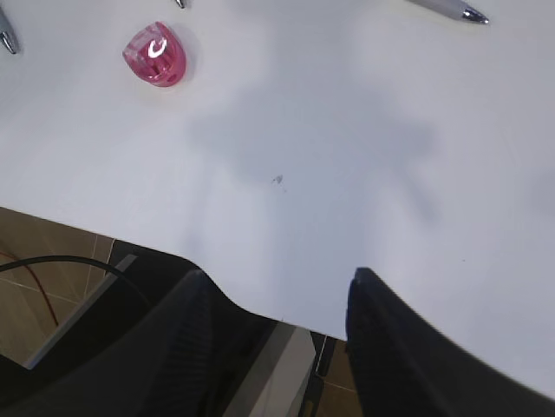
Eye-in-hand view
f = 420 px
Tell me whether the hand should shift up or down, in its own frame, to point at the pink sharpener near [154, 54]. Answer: Up.
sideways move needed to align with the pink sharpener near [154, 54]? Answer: Left by 7.9cm.
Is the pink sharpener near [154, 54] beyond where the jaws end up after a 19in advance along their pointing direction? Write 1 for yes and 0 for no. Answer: 0
